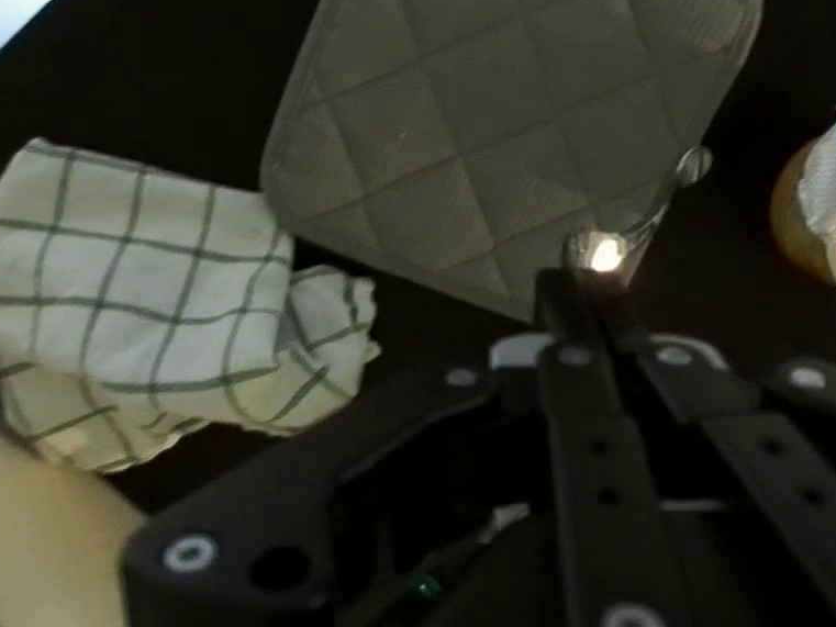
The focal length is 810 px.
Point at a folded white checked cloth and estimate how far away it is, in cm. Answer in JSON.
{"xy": [136, 299], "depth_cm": 39.3}
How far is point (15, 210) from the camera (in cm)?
40.4
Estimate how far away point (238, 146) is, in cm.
42.4
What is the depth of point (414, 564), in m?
0.114
